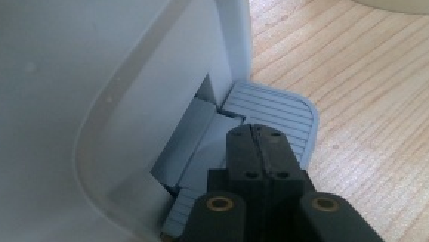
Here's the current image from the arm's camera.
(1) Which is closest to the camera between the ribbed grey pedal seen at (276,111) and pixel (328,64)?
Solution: The ribbed grey pedal seen at (276,111).
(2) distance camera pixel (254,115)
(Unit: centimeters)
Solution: Approximately 11.7 cm.
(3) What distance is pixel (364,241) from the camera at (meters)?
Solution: Approximately 0.056 m.
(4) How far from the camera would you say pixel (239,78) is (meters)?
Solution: Approximately 0.132 m.
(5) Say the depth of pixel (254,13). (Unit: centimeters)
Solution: Approximately 17.7 cm.
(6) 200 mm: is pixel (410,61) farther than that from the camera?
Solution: No.
